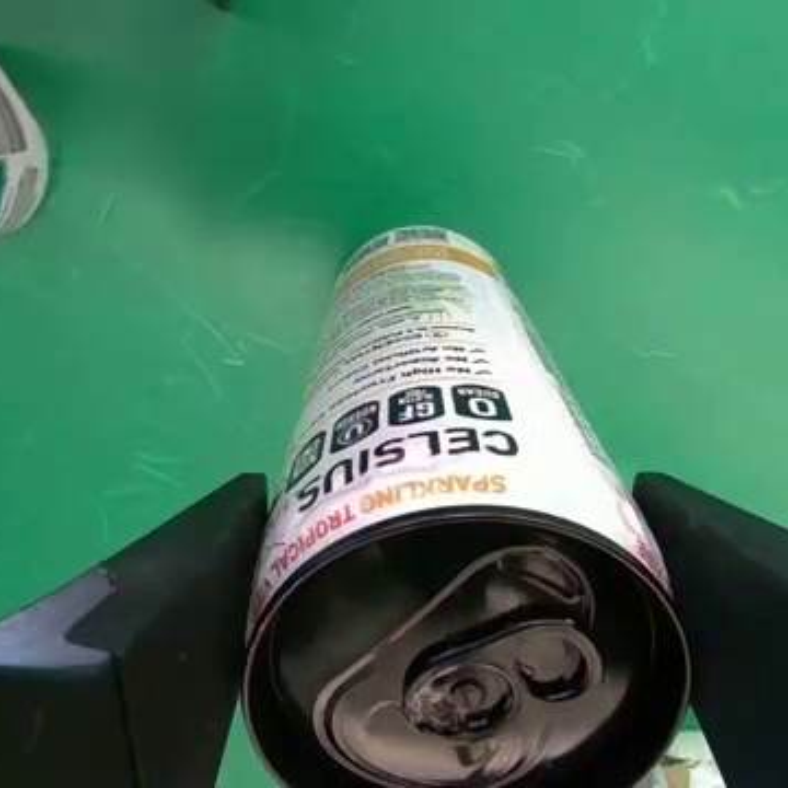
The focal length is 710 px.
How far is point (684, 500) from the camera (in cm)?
9.4
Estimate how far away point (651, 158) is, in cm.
21.3
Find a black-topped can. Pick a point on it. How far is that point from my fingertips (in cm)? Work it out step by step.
Where the fingertips would meet: pixel (474, 516), depth ≈ 10.9 cm
Black-topped can: pixel (471, 646), depth ≈ 8.3 cm
Ahead = object depth - fingertip depth = 8.3 - 10.9 = -2.6 cm
Right of the fingertips ≈ -0.3 cm
Down from the fingertips ≈ 1.1 cm
Distance = √(ahead² + right² + down²) = √((-2.6)² + (-0.3)² + 1.1²) = 2.8 cm
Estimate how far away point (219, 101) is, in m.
0.202
